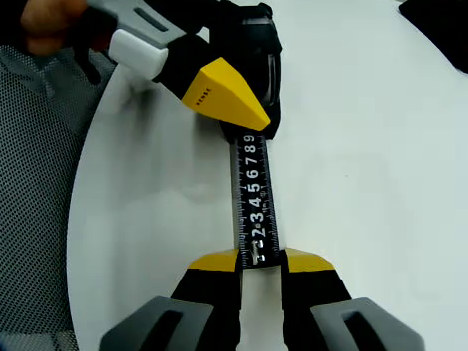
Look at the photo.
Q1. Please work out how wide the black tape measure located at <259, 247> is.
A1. 24 millimetres

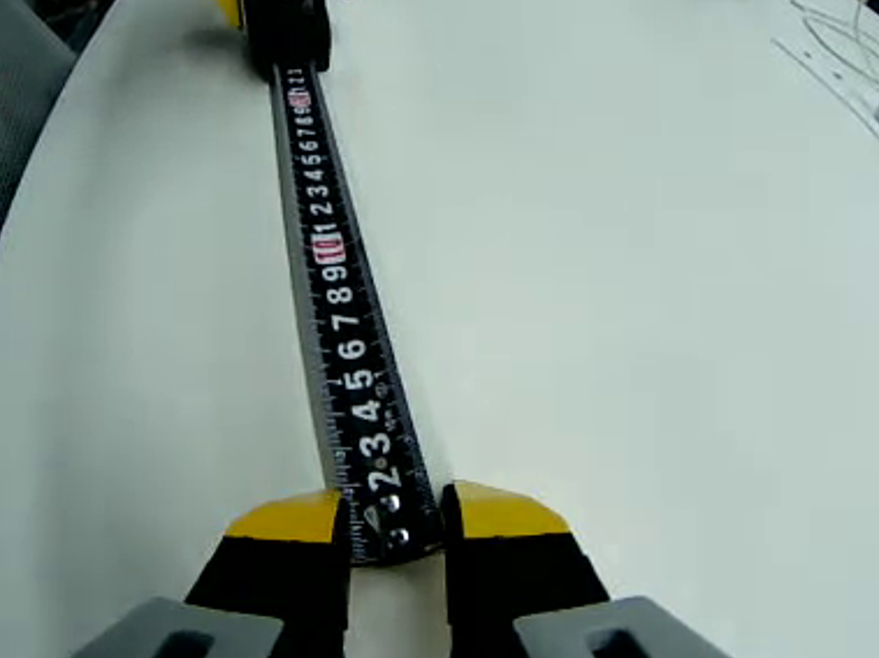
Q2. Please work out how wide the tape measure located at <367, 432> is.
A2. 26 millimetres

